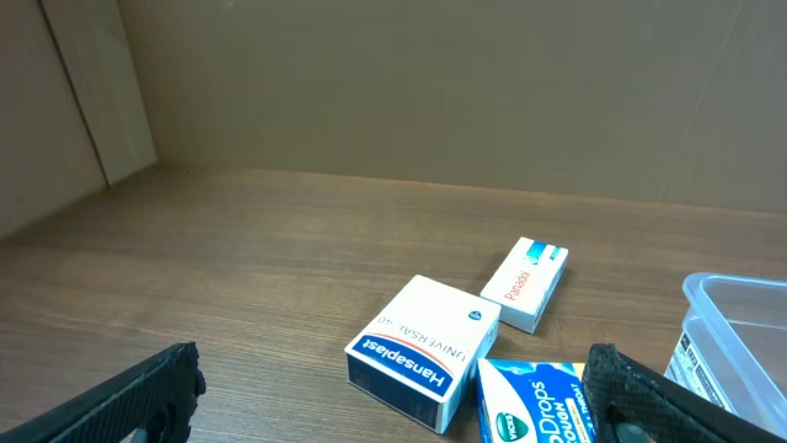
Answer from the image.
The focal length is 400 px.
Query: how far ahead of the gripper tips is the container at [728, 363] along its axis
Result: Estimated 67 millimetres.
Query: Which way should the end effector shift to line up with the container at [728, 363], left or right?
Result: Right, judging by the image.
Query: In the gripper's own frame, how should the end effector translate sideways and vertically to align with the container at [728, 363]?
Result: The gripper should go 157 millimetres right and 68 millimetres down.
